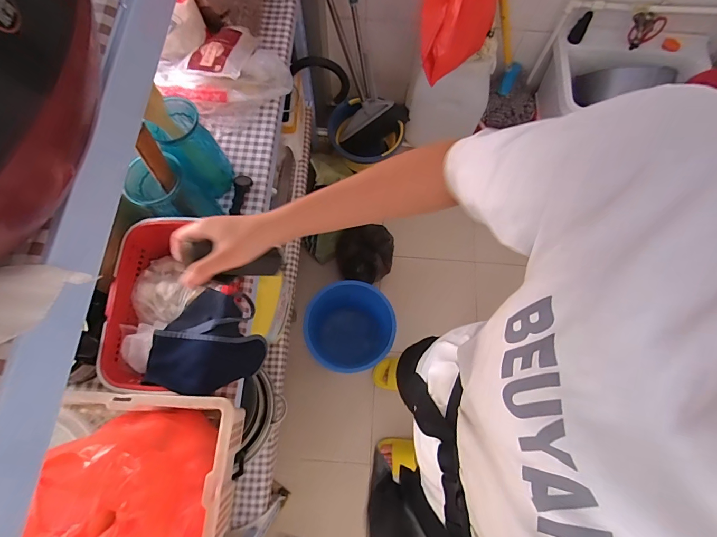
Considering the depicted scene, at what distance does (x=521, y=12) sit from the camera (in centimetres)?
127.3

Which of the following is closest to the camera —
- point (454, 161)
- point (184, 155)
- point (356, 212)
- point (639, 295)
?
point (639, 295)

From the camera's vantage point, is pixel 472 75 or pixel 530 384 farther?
pixel 472 75

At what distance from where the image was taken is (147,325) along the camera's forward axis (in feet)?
2.001

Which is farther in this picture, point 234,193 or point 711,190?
point 234,193

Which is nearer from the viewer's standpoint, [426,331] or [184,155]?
[184,155]

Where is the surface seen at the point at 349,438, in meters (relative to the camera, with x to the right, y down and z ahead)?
(-0.035, 0.636, 1.368)

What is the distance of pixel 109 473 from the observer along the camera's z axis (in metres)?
0.430

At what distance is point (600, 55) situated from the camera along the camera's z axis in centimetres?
134.6

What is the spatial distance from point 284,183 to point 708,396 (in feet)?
3.790

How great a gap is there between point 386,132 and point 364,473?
133.1cm

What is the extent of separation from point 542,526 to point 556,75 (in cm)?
164.6

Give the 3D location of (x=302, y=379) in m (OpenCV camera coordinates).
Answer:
(-0.219, 0.434, 1.438)

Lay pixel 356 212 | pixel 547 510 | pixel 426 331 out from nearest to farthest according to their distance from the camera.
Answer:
pixel 547 510
pixel 356 212
pixel 426 331

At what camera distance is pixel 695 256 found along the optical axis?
18.6 centimetres

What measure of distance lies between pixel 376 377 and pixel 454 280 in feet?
1.707

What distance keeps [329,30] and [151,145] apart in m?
0.938

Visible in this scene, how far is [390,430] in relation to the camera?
1.385 metres

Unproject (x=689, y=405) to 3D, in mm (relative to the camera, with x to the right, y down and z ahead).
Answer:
(156, 65, 173)

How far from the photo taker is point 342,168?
159.8 cm

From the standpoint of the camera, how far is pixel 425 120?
1497 mm

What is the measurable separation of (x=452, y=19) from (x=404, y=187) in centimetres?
90.7

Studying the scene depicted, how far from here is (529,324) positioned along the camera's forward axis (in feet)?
0.903
